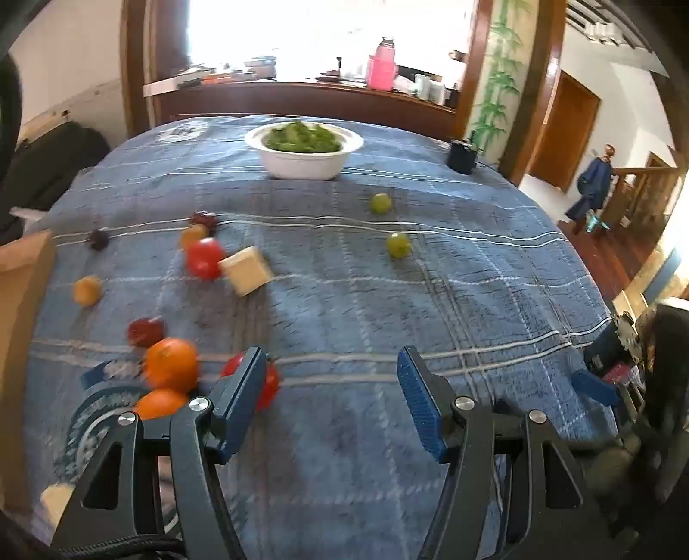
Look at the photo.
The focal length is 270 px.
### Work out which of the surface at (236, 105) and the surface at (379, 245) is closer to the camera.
the surface at (379, 245)

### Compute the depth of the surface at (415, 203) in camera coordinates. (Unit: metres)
0.289 metres

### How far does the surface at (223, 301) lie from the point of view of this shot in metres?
0.183 metres

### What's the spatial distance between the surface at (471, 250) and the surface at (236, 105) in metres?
0.820 metres

